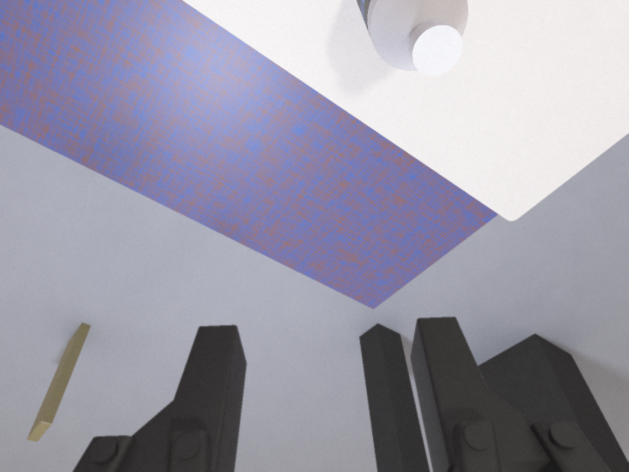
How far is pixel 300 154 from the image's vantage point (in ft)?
1.701

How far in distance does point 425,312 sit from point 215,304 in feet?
3.331

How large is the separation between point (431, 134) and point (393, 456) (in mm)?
1644

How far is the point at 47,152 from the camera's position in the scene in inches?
60.41

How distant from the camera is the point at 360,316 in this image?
87.17 inches

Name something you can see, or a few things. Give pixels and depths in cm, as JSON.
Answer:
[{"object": "bottle", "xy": [417, 32], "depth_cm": 27.1}]

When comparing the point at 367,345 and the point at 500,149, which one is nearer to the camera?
the point at 500,149

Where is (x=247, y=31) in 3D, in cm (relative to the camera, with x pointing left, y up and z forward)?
(6.3, 19.3, 42.5)

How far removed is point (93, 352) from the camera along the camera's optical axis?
2326mm

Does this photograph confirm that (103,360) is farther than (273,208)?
Yes

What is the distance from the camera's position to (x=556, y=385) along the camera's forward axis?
2.157 meters

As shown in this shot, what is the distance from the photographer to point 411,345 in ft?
7.871

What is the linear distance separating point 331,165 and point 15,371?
2.614 meters

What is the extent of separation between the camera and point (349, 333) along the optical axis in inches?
90.67

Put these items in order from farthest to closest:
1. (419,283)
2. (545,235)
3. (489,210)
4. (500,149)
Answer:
(419,283), (545,235), (489,210), (500,149)

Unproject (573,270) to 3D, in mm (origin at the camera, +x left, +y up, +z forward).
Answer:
(-1175, -156, 2048)

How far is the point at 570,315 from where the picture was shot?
2273 mm

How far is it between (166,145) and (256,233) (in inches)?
6.38
